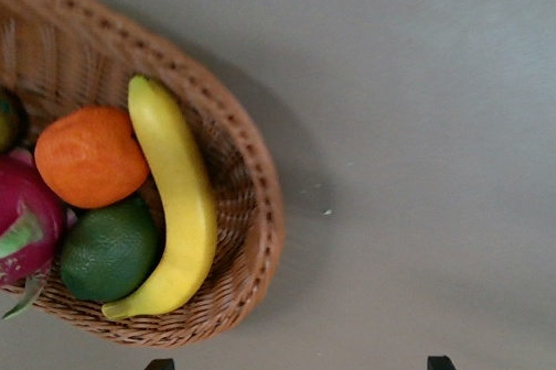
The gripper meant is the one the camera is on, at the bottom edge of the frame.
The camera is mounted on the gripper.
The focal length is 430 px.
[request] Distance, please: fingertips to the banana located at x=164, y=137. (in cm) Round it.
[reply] That's about 20 centimeters.
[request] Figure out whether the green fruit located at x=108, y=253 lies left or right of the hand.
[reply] My answer: left.
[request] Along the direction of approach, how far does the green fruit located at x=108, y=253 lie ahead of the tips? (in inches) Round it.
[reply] Approximately 6 inches.
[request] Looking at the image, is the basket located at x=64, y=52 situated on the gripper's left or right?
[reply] It's left for the basket located at x=64, y=52.
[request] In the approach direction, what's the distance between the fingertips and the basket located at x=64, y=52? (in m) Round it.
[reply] 0.16 meters along the approach axis.
